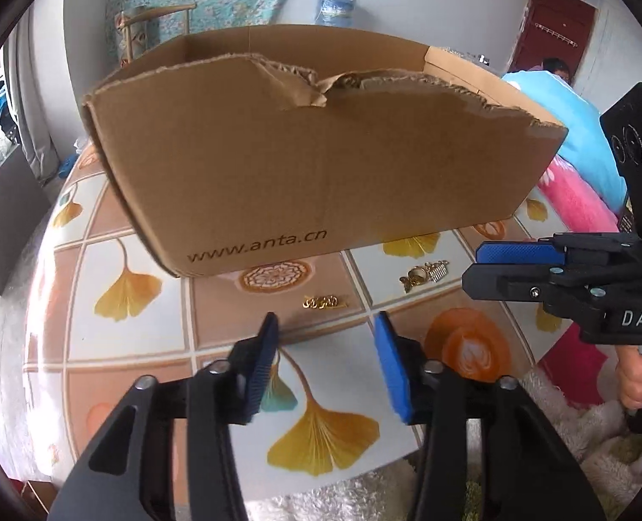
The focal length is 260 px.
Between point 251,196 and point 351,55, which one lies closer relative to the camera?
point 251,196

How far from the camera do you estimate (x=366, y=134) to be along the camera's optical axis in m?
0.092

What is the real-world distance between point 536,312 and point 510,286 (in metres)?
0.098

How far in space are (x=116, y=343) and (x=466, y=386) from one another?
0.560ft

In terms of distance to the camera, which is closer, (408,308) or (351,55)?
(408,308)

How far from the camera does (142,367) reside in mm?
106

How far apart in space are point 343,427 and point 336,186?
0.369 feet

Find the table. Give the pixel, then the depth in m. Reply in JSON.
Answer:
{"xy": [127, 324], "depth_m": 0.118}

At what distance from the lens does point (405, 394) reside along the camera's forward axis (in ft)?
0.234

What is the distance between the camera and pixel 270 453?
9.4 cm

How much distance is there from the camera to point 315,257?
0.159 m

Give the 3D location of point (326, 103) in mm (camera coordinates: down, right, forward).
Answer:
(-52, 2, 76)

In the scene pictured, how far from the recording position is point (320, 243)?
0.149 meters

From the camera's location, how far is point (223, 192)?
97mm

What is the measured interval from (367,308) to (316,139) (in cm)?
9.4

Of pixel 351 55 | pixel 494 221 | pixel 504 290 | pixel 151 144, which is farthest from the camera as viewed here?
pixel 351 55

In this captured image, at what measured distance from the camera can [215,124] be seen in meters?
0.072

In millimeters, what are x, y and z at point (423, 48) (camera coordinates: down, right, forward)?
(-269, 128, 229)

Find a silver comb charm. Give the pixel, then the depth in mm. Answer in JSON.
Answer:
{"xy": [423, 274], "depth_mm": 160}

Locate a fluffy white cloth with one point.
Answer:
[350,501]

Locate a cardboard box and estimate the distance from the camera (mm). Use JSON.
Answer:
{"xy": [308, 164], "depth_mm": 98}
